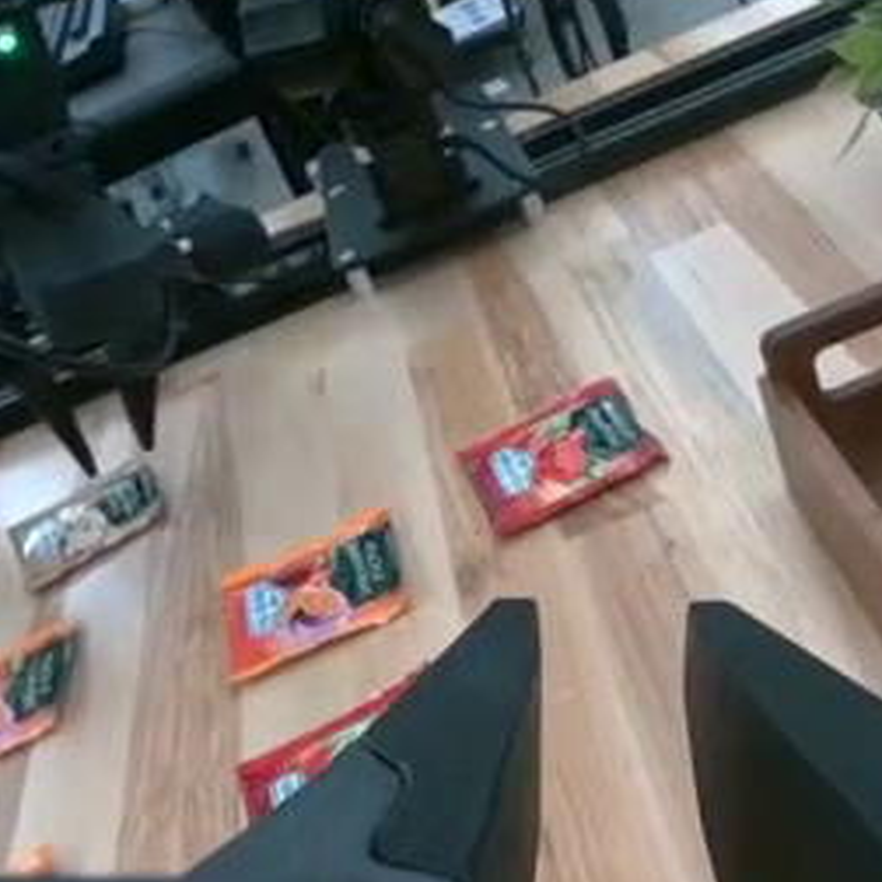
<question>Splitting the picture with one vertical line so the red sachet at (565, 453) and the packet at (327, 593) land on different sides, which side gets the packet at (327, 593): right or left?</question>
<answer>Left.</answer>
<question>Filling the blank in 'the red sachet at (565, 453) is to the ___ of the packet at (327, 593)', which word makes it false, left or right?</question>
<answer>Left.</answer>
